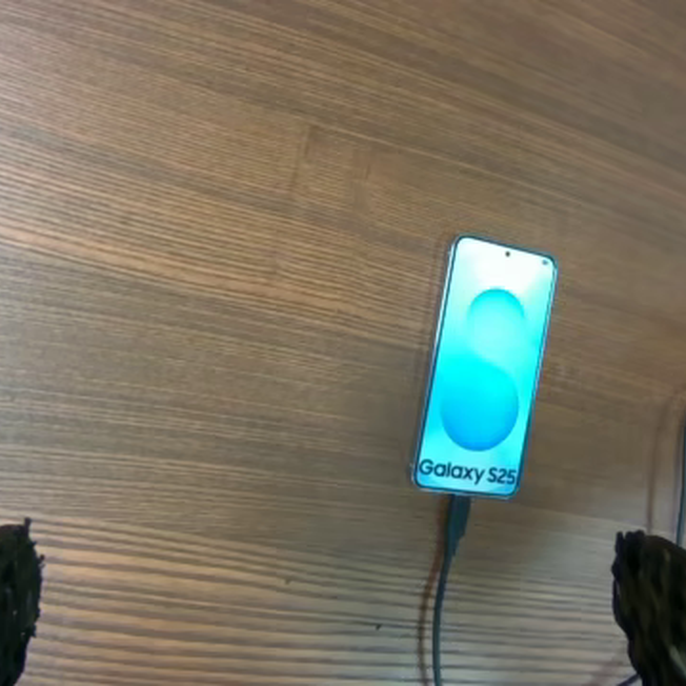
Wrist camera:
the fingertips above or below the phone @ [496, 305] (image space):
Below.
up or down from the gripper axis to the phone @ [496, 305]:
Down.
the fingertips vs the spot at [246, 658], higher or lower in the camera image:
Higher.
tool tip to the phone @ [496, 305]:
11.2 inches.
